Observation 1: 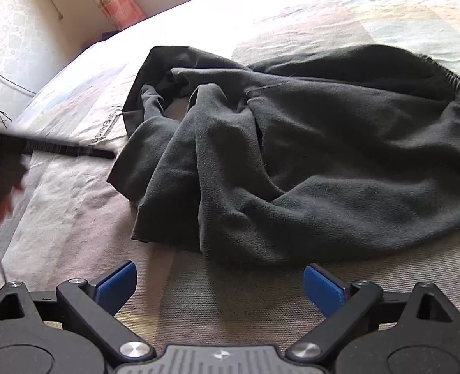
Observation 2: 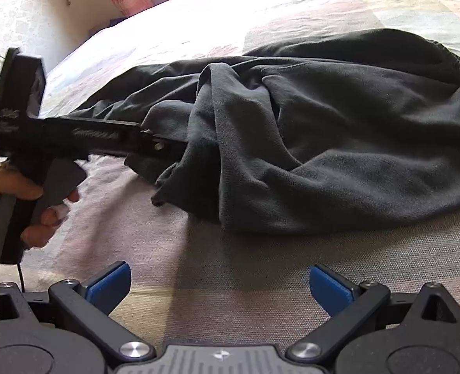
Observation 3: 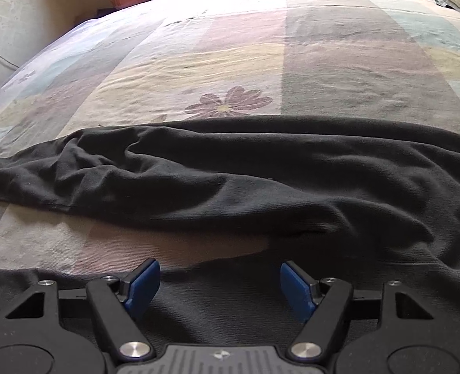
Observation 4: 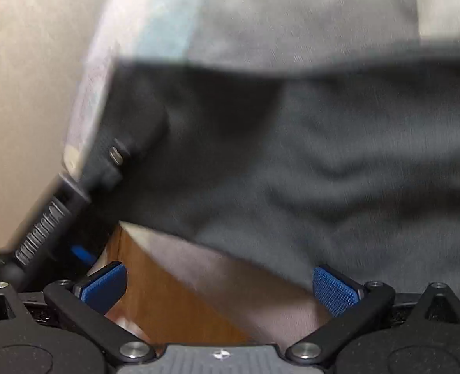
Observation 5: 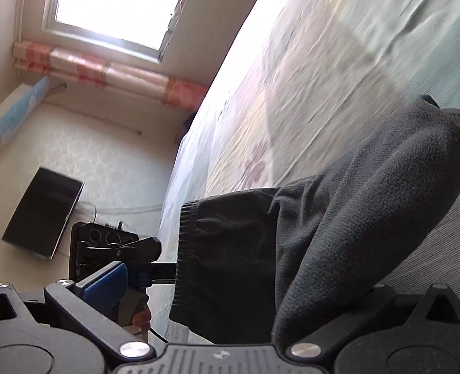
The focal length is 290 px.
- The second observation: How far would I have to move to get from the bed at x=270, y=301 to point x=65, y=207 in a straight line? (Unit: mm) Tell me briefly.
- Around 193 millimeters, point to point.
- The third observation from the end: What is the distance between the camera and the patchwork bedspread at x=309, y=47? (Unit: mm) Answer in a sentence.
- It's roughly 417 millimeters from the lens.
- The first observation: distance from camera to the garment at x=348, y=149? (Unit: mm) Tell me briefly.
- Maybe 235 millimeters.
